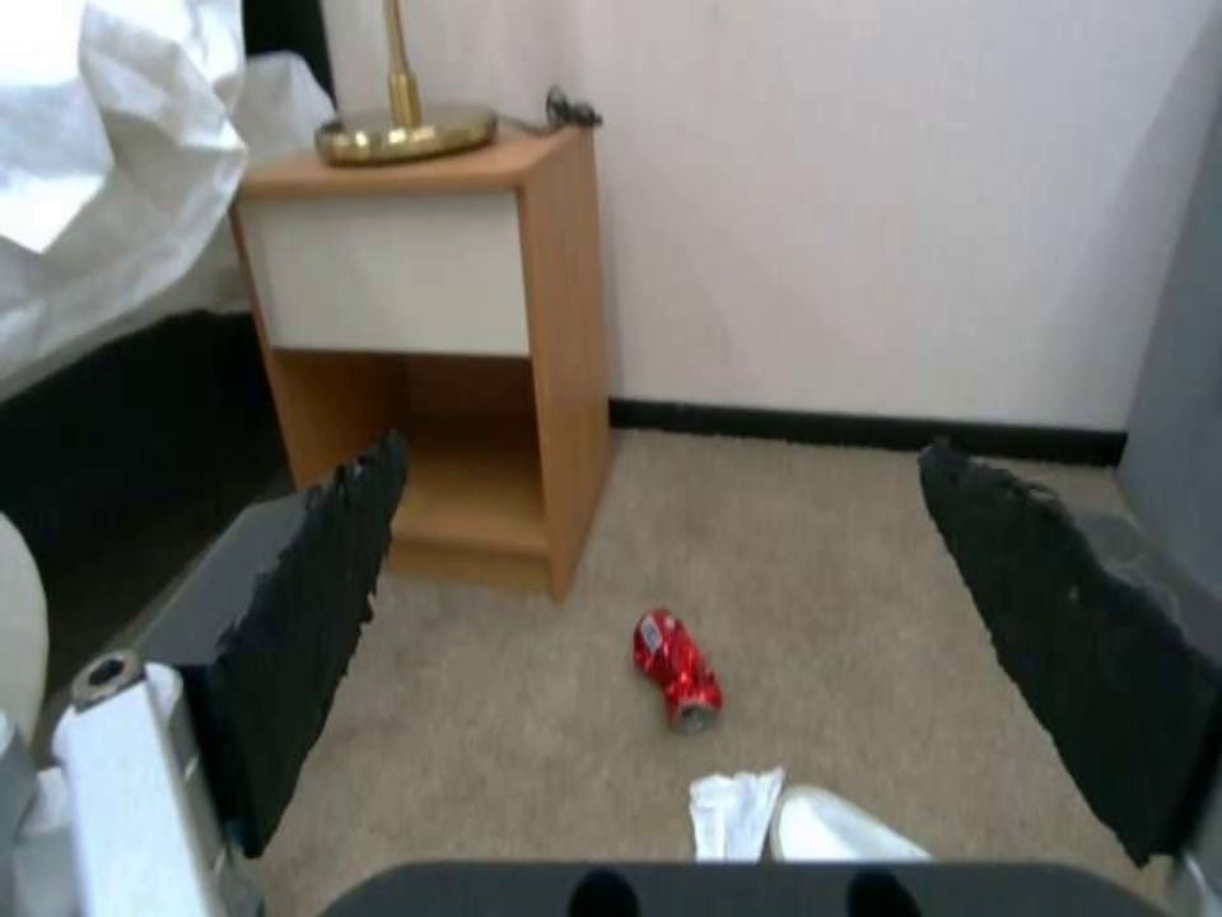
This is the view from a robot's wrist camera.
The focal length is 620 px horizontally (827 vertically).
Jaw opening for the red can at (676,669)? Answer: 2.6 in
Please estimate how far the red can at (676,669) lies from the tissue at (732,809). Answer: 5.3 in
